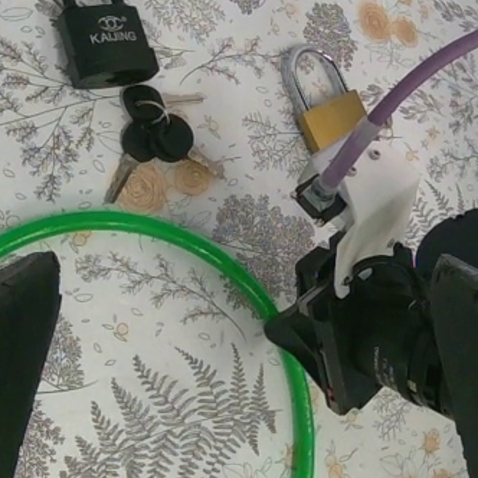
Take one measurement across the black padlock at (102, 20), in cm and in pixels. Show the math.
Real size ≈ 5.2 cm
Opposite edges: (59, 30), (136, 13)
Size in pixels = √((136 − 59)² + (30 − 13)²) = 79 px
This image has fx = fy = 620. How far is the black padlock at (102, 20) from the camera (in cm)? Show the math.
Depth = focal length × real size / size in pixels = 620 × 5.2 / 79 = 40.8 cm
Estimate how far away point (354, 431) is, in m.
0.474
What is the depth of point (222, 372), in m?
0.422
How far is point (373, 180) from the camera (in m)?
0.316
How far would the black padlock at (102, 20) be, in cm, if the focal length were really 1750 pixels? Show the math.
Depth = focal length × real size / size in pixels = 1750 × 5.2 / 79 = 115.2 cm
